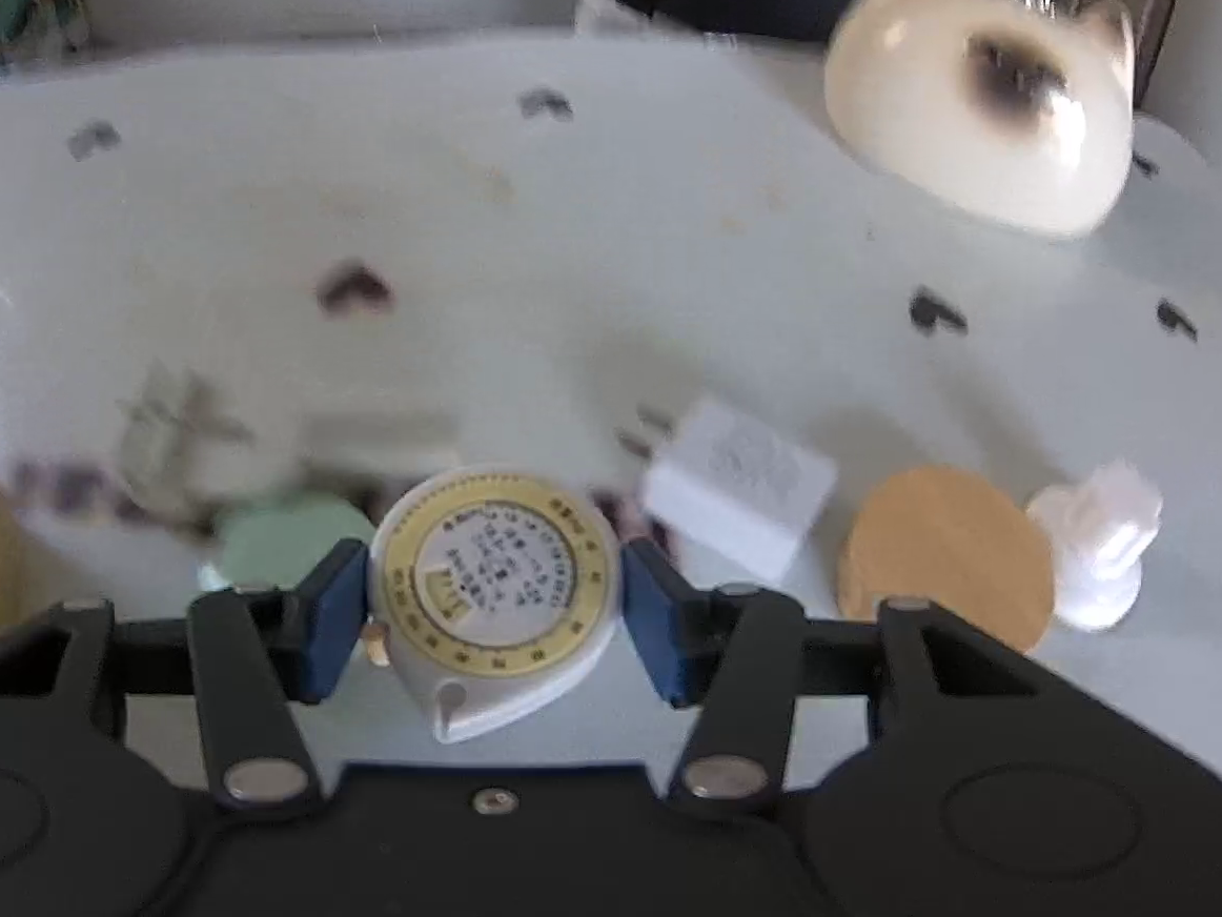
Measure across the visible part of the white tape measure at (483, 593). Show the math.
True size ≈ 4.3 cm
Edge pixels: (384, 652), (607, 521)
Apparent size = √((607 − 384)² + (652 − 521)²) = 259 px
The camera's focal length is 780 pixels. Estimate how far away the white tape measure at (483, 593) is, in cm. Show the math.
Distance from the camera = focal length × true size / apparent size = 780 × 4.3 / 259 = 12.9 cm
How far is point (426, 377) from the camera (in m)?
0.261
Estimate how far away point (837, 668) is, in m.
0.084
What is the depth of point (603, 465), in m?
0.235
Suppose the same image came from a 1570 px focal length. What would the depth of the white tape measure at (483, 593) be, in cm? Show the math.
Distance from the camera = focal length × true size / apparent size = 1570 × 4.3 / 259 = 26.1 cm
